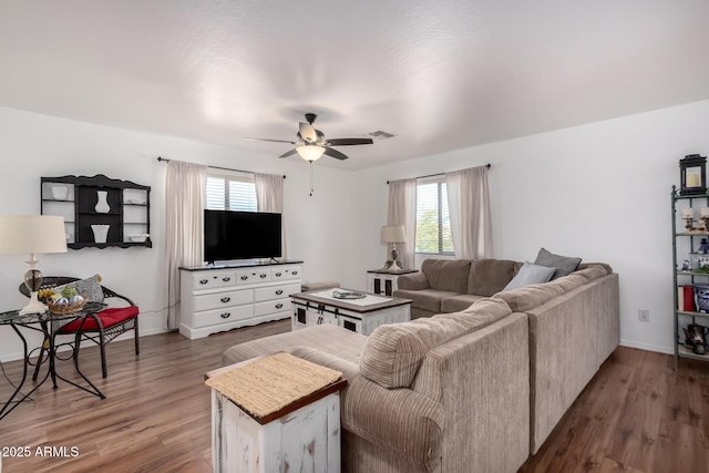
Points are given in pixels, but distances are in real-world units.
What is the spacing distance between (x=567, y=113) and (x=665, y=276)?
1961mm

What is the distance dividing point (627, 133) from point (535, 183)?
1030mm

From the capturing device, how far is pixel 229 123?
3.80m

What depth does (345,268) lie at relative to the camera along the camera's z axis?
6457 millimetres

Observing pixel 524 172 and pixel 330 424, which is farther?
pixel 524 172

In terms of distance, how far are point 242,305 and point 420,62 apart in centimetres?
357

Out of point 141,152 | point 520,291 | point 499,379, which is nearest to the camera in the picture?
point 499,379

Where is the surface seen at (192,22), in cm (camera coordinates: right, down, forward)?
(-97, -127, 200)

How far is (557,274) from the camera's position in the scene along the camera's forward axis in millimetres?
3467

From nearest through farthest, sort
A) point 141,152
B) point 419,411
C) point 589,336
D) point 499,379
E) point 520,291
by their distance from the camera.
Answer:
1. point 419,411
2. point 499,379
3. point 520,291
4. point 589,336
5. point 141,152

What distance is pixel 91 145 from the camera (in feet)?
12.6

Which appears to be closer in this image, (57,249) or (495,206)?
(57,249)

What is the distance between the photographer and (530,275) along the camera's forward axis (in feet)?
11.4

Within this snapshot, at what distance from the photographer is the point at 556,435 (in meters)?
2.07

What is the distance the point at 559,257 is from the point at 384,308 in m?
2.11

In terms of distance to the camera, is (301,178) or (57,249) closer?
(57,249)

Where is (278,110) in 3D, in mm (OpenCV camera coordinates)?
(-763, -1269, 3379)

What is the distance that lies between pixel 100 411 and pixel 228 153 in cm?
352

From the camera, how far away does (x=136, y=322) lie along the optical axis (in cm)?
342

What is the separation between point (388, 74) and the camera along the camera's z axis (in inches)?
104

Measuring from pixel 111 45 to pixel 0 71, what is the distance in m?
1.18

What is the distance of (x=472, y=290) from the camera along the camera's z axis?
14.3 ft

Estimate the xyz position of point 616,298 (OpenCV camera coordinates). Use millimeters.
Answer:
(2682, 635, 3441)
